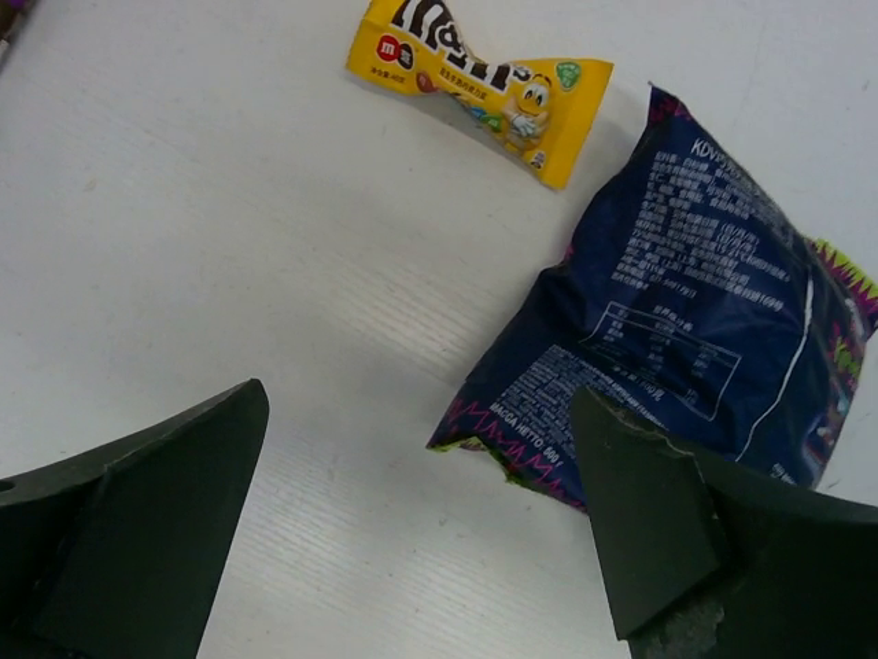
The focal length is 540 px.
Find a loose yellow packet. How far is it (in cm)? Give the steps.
Location: (473, 80)
Endpoints: (356, 35), (589, 129)
Span in the image = sqrt((589 - 356)^2 + (129 - 35)^2) = 251 px
Real span ≈ 12.9 cm
Depth = focal length * real span / span in the image = 540 * 12.9 / 251 = 27.8 cm
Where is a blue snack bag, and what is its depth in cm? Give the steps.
Location: (686, 323)
Endpoints: (546, 269), (831, 450)
Span in the image = sqrt((831 - 546)^2 + (450 - 269)^2) = 338 px
Real span ≈ 15.6 cm
Depth = focal length * real span / span in the image = 540 * 15.6 / 338 = 24.9 cm
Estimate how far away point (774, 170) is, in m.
0.312
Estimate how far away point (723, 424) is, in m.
0.216
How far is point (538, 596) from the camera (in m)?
0.291
